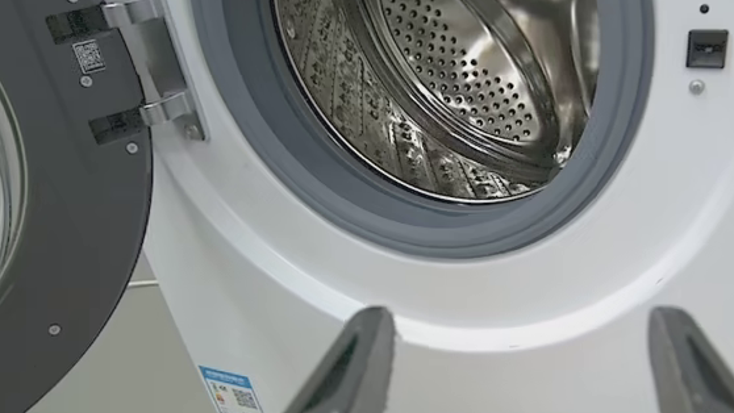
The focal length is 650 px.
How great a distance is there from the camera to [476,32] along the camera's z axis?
82.2cm

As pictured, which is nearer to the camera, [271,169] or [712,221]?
[712,221]

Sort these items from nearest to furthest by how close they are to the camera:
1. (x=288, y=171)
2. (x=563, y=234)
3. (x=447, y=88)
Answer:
(x=563, y=234), (x=288, y=171), (x=447, y=88)

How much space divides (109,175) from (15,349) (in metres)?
0.15

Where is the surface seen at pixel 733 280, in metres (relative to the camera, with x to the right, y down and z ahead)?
(0.240, 0.047, 0.391)

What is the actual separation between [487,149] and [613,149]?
0.45 m

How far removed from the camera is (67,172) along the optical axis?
0.53m

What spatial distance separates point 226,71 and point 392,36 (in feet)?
1.21

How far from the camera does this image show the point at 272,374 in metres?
0.69

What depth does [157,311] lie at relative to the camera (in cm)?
117.3

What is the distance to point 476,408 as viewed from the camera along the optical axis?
568 millimetres

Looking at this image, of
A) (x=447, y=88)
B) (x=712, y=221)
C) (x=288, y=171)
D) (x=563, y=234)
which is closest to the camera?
(x=712, y=221)

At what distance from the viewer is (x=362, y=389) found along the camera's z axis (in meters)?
0.09

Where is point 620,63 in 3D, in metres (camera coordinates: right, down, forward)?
(0.153, -0.089, 0.389)

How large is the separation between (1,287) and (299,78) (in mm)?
279

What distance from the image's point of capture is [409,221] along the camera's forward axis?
1.779ft

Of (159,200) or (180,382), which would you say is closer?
(159,200)

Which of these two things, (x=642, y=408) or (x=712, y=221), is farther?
(x=642, y=408)

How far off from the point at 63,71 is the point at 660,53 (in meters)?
0.41

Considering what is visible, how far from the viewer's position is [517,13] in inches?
31.28

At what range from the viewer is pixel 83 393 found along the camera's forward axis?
3.306 feet

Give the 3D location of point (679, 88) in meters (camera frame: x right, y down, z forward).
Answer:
(0.189, -0.074, 0.380)

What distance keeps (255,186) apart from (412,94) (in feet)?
1.15
